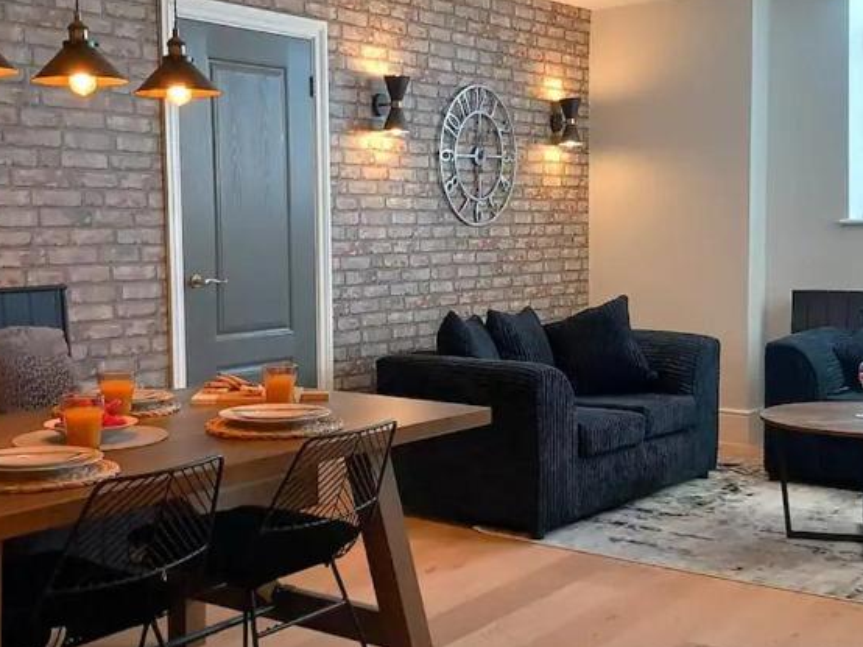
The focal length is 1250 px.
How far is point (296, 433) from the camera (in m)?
2.826
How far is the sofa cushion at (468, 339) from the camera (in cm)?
537.5
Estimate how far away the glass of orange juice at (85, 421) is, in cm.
261.7
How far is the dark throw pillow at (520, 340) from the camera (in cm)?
571.1
